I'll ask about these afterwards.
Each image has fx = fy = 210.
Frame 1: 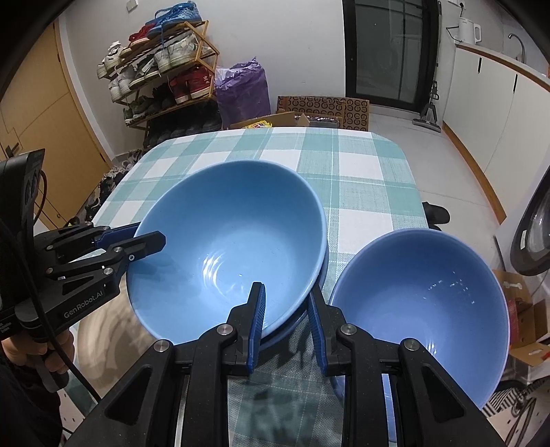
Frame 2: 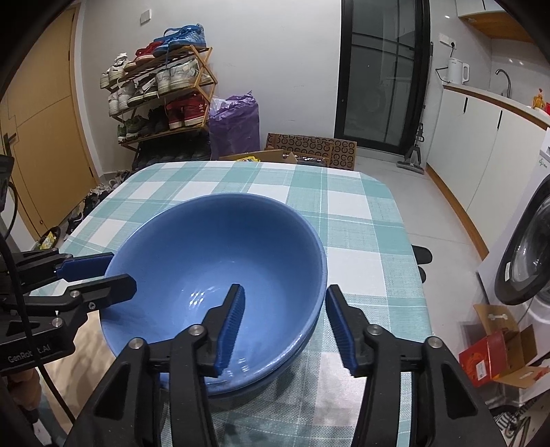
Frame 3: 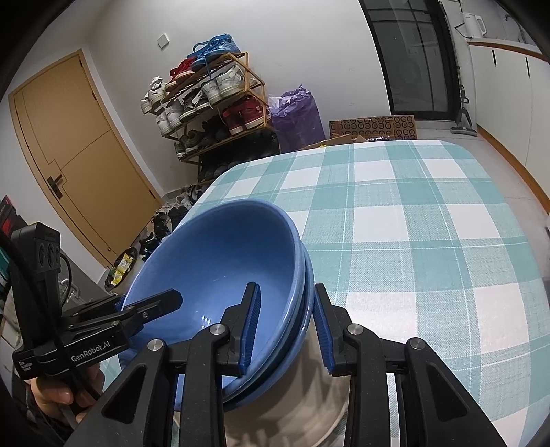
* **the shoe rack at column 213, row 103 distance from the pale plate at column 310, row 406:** 1156 mm.
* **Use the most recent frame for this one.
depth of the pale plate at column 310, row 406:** 134 mm.
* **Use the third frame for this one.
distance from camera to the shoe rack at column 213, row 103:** 860 mm.
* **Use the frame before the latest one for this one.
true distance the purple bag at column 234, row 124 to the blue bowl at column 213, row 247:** 798 mm.
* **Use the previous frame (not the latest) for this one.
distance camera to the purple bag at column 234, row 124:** 806 mm.
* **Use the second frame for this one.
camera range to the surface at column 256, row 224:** 195 mm.
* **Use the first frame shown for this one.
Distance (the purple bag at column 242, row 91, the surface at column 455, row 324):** 989 mm.
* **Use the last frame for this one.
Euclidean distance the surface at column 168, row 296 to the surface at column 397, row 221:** 289 mm.
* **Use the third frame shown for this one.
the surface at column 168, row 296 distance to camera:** 156 mm.
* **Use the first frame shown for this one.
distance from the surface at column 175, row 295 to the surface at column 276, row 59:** 1157 mm.
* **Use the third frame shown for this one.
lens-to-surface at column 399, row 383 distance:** 60 mm.
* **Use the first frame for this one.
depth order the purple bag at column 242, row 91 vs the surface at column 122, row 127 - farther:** The surface at column 122, row 127.
